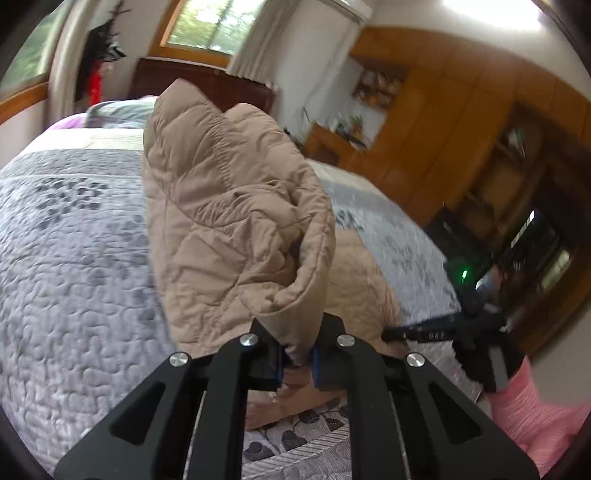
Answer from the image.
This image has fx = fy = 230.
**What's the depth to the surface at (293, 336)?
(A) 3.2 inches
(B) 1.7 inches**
A

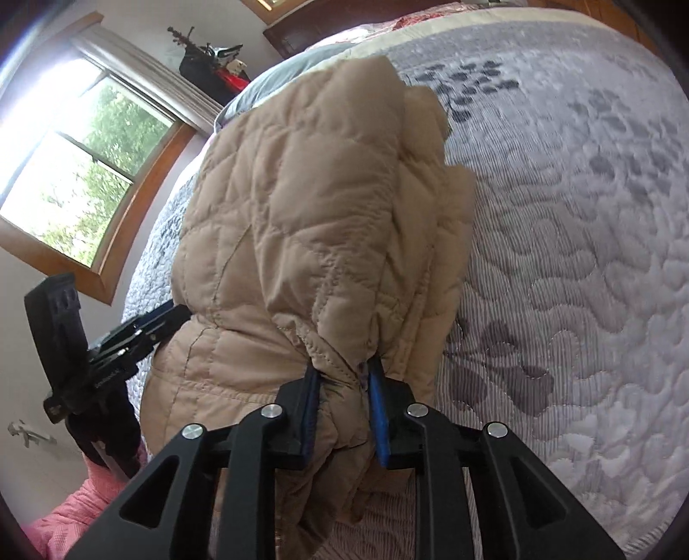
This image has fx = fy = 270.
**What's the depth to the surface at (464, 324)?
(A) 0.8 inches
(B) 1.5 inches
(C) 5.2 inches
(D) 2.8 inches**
C

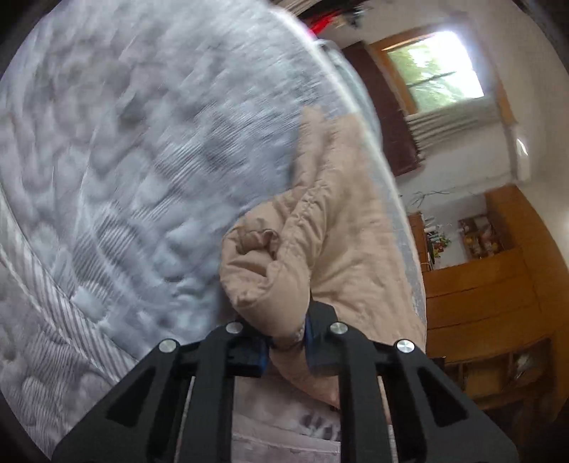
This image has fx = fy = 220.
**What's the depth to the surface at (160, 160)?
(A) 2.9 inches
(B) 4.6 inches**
B

